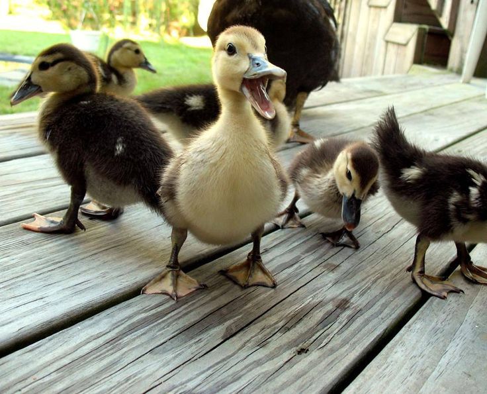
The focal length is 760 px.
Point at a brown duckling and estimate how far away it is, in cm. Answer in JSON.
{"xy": [226, 167], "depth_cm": 47.6}
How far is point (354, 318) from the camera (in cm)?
49.4
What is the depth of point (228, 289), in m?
0.516
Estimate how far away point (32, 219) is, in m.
0.600
